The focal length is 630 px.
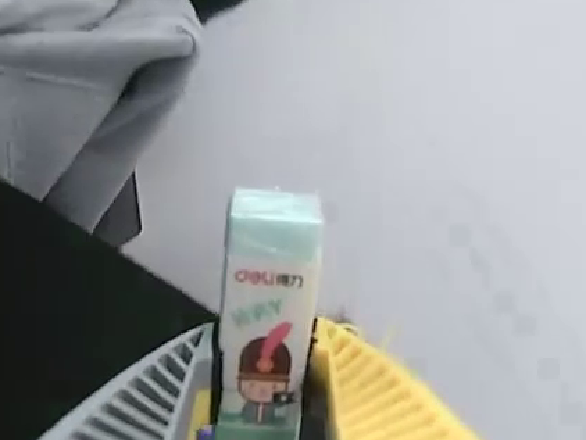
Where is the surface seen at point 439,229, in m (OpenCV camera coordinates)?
(0.169, 0.011, 0.736)

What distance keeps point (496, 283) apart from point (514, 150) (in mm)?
154

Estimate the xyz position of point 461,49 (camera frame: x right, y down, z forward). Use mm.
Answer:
(212, -215, 786)

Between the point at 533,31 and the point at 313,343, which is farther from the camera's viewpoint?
the point at 533,31

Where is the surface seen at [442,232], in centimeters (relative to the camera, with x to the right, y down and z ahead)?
(17.2, 1.4, 73.4)

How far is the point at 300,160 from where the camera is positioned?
84.8cm

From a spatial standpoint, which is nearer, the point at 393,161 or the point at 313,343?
the point at 313,343

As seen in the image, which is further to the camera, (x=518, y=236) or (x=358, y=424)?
(x=518, y=236)

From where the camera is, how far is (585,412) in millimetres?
629

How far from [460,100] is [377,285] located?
0.246 m

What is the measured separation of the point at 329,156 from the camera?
2.712 ft

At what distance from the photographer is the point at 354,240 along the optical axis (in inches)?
30.71

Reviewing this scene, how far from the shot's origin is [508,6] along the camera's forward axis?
2.531 ft

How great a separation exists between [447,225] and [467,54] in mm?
221

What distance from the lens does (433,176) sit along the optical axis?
2.480ft

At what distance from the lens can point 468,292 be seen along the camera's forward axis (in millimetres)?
705

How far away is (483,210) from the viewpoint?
2.364 ft

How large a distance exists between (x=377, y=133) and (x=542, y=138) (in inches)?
7.70

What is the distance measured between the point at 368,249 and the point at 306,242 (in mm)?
662

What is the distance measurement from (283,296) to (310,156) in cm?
73.2

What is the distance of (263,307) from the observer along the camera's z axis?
11.6cm
